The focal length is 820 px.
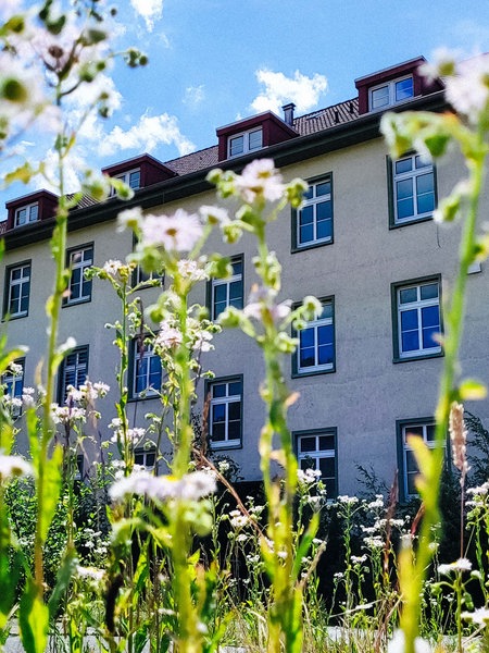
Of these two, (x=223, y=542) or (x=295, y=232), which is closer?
(x=223, y=542)

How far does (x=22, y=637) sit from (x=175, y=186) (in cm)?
1833

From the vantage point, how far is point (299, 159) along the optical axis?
57.3 feet

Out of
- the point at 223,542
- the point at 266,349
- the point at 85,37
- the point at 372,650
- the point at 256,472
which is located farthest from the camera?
the point at 256,472

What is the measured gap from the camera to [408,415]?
47.3ft

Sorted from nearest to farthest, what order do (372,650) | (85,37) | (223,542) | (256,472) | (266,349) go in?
(266,349) → (85,37) → (372,650) → (223,542) → (256,472)

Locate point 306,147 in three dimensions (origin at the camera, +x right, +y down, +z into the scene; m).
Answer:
(1.30, -3.73, 17.02)

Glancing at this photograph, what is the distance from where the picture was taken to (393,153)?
0.85 metres

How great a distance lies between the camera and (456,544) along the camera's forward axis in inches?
460

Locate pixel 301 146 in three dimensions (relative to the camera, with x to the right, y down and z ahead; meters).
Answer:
(1.20, -3.78, 17.14)

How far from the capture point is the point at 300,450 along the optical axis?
1577 cm

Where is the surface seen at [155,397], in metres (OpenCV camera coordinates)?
(-1.90, 1.52, 17.47)

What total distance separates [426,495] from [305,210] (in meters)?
16.6

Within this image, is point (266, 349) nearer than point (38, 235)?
Yes

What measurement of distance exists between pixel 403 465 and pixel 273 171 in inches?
537

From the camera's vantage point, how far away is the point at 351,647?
414 centimetres

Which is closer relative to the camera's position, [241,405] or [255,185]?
[255,185]

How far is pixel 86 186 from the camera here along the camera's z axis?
1.24m

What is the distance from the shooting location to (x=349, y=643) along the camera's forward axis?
4266 mm

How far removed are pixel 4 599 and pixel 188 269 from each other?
57.6 inches

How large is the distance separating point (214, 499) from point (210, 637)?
2901mm

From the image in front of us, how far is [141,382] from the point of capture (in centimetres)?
1880

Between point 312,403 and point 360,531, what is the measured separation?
111 inches
